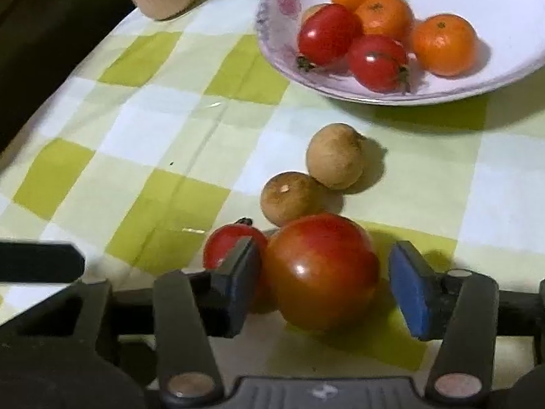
Input: In this picture, how far from the camera is the red fruit @ <378, 61>? In cm, please. Format: JSON
Output: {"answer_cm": 20.9}
Input: Jaw opening for the large orange-red tomato @ <320, 262>? In cm, please. Format: JSON
Output: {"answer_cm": 3.4}
Input: The red fruit @ <378, 61> and the large orange-red tomato @ <320, 262>: distance? In cm, please. Format: JSON
Output: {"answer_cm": 11.0}
